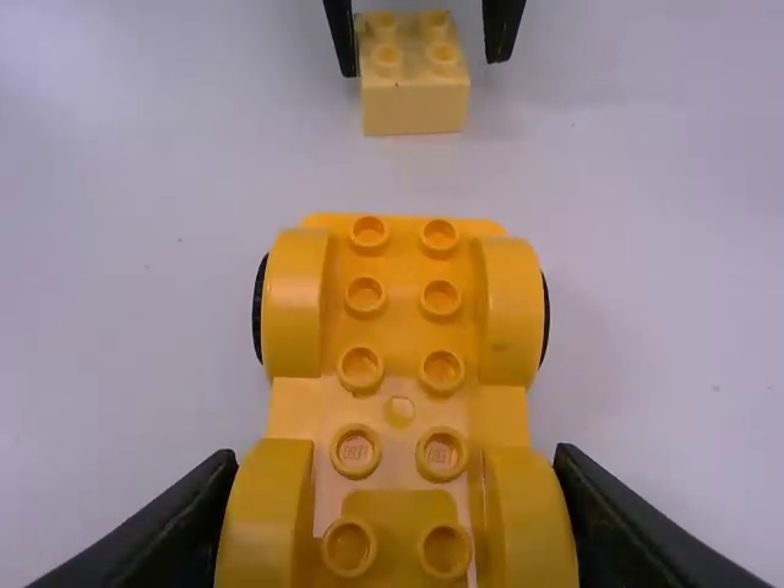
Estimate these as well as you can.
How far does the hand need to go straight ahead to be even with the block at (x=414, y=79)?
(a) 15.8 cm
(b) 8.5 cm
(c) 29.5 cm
(b)
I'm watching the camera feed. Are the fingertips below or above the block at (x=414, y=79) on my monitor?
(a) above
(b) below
(b)
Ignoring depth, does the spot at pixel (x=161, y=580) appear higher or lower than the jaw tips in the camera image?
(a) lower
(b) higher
(a)
